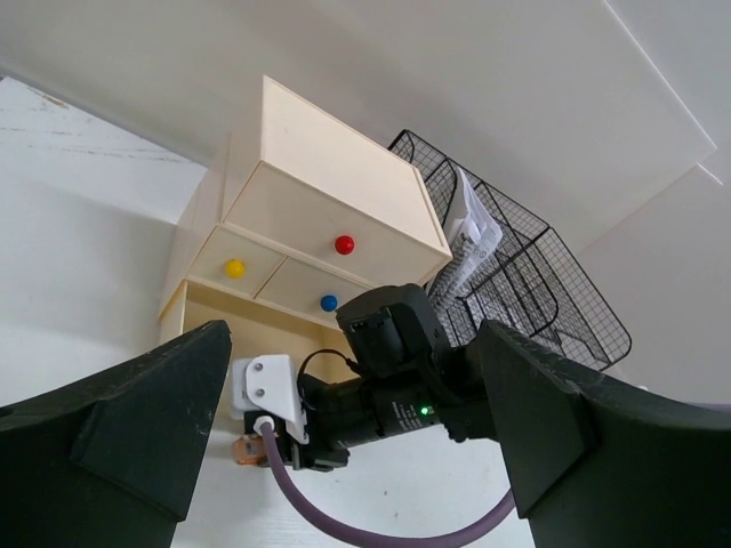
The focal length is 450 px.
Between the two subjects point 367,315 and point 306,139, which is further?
point 306,139

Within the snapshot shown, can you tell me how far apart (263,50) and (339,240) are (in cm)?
37.3

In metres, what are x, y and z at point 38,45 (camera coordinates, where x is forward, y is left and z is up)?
(0.587, 0.438, 0.312)

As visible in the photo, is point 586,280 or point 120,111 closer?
point 120,111

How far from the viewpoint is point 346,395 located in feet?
1.24

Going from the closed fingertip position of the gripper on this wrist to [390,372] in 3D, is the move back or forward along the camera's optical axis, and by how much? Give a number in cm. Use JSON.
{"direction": "forward", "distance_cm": 20.4}

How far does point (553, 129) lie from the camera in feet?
2.64

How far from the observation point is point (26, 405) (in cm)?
8.1

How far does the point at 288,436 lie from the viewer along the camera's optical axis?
0.35 m

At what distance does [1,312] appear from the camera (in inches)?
15.55

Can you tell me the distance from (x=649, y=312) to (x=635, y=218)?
0.712ft

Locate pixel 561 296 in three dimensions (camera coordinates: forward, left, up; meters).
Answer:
(1.060, -0.459, -0.038)

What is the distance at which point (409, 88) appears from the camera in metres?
0.71

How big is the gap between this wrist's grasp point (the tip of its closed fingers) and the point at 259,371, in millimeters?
203

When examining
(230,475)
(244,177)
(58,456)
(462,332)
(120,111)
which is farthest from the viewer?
(462,332)

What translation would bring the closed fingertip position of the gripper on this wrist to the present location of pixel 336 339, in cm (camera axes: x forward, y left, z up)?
(45.3, 3.8, -6.3)

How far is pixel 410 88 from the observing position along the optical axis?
2.332 feet

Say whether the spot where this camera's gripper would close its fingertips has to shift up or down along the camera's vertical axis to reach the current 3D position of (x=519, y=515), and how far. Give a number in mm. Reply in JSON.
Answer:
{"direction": "down", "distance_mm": 42}

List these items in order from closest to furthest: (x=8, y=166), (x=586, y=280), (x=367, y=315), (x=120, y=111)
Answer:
(x=367, y=315) → (x=8, y=166) → (x=120, y=111) → (x=586, y=280)

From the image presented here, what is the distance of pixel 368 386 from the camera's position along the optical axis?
1.224 feet

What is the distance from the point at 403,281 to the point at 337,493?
0.811 feet

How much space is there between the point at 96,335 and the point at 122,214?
0.18m

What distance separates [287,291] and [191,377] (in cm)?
36.8

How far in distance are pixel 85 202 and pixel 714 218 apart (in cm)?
106.7

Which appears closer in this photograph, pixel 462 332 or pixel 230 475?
pixel 230 475

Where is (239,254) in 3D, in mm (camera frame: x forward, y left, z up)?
(434, 126, 26)

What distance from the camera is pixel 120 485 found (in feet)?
0.28
